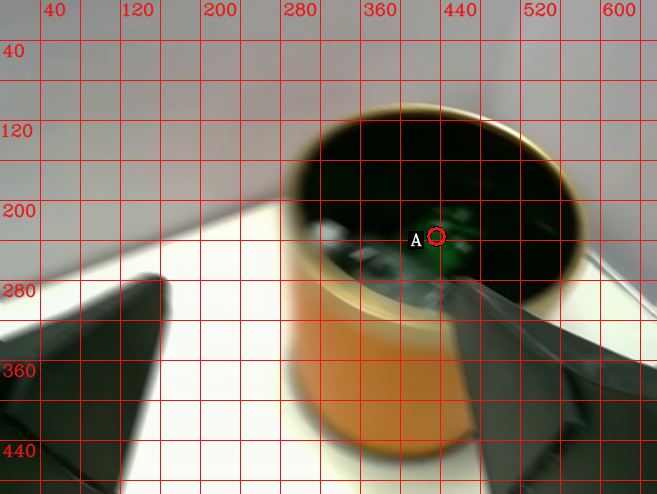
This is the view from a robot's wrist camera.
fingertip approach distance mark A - 22 cm
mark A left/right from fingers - 11 cm right
